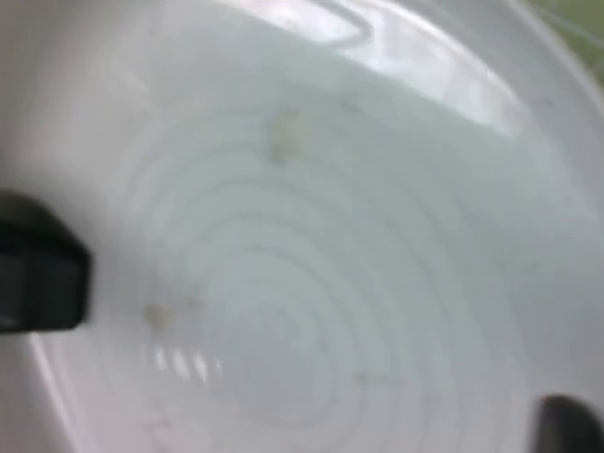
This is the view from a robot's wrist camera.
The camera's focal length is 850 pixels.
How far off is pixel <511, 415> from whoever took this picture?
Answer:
14.9 cm
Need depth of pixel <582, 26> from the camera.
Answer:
38.6 cm
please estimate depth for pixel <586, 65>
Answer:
37.6 cm
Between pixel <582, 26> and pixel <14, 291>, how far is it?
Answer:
29.2 cm
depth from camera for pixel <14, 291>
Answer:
19.2 cm
